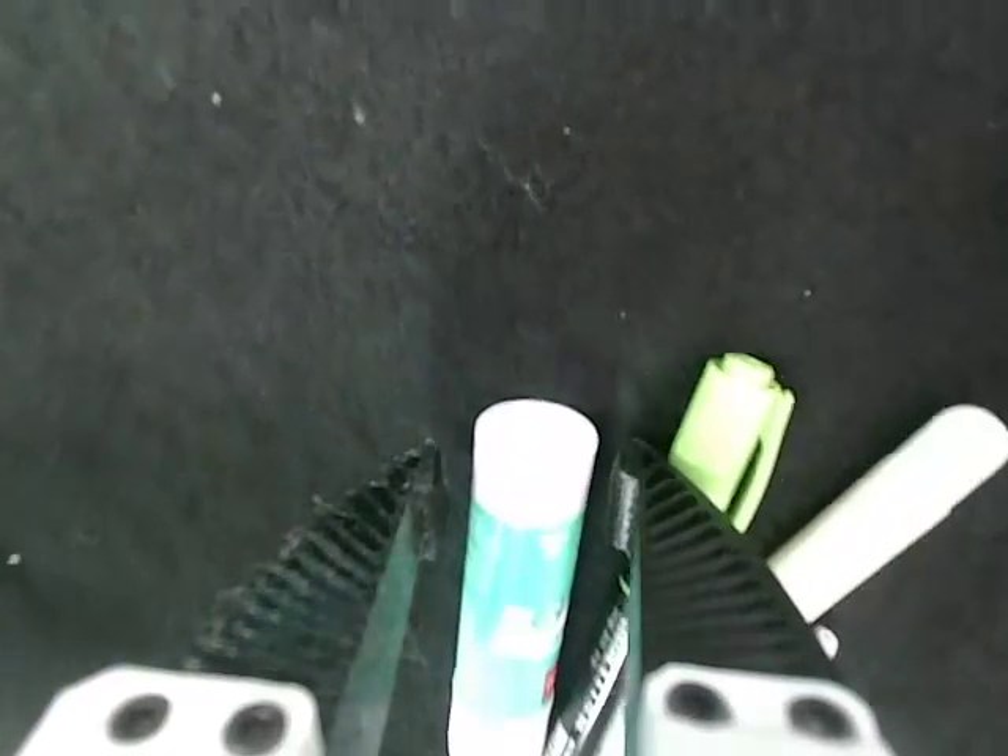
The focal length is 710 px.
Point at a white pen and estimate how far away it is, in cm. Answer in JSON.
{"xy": [890, 504], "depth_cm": 12.5}
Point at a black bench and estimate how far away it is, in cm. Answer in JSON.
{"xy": [315, 189], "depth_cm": 10.7}
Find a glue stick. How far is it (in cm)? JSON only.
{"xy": [507, 599], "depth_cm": 12.9}
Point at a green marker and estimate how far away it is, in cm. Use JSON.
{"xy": [734, 418], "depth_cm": 11.8}
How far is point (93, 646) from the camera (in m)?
0.161
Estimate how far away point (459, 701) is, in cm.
14.6
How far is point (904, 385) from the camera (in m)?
0.119
